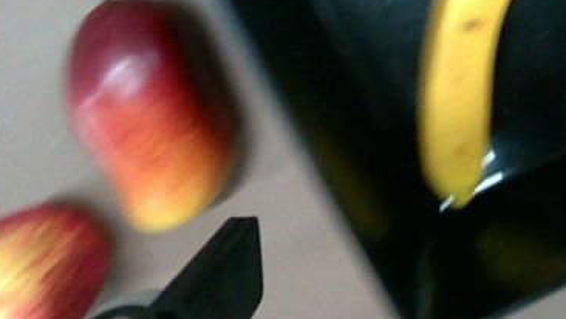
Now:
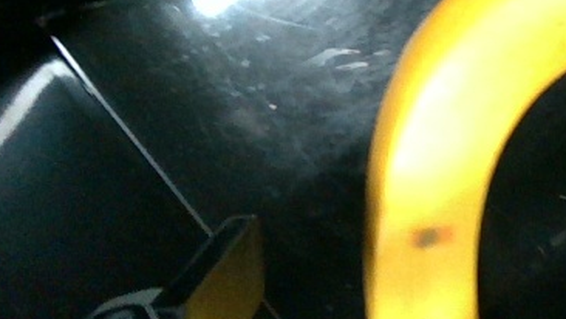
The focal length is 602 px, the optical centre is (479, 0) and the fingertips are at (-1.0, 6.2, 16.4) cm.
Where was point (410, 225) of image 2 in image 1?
[463, 18]
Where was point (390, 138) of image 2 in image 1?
out of view
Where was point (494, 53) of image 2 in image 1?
out of view
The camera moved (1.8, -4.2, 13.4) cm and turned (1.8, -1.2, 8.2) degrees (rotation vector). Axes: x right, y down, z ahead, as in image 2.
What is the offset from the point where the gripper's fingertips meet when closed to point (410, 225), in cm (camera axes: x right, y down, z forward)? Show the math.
In image 1: (463, 18)
Lens distortion: small
Corrected for the turn = (463, 18) rotated by (-1.8, 1.2, -8.2) degrees = (480, 38)
Disparity in y = 38 - 225 = -187 px
Pixels from centre = 38 - 0 = 38 px
Depth = (focal length · move down - pixels from centre · move ahead) / disparity = (602 · (-4.2) - 38 · 13.4) / (-187) = (-2528.4 - 509.2) / (-187) = -3037.6 / (-187) = 16.2 cm
Right of the camera = (x - centre x) · depth / focal length = (410 - 479) · 16.2 / 602 = -1.9 cm
Down from the camera = (y - centre y) · depth / focal length = (225 - 0) · 16.2 / 602 = 6.1 cm
From the fingertips = (right, down, depth) - fingertips = (-1.9, 6.1, 16.2) - (-1.0, 6.2, 16.4) = (-0.9, -0.1, -0.2) cm
Between the fingers? yes
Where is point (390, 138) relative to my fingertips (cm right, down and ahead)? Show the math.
In image 1: out of view, so can't triangulate
Estimated depth ≈ 16.2 cm
Right of the camera = (x - centre x) · depth / focal length = (390 - 479) · 16.2 / 602 = -2.4 cm
Down from the camera = (y - centre y) · depth / focal length = (138 - 0) · 16.2 / 602 = 3.7 cm
From the fingertips = (right, down, depth) - fingertips = (-2.4, 3.7, 16.2) - (-1.0, 6.2, 16.4) = (-1.4, -2.5, -0.2) cm
Between the fingers? no
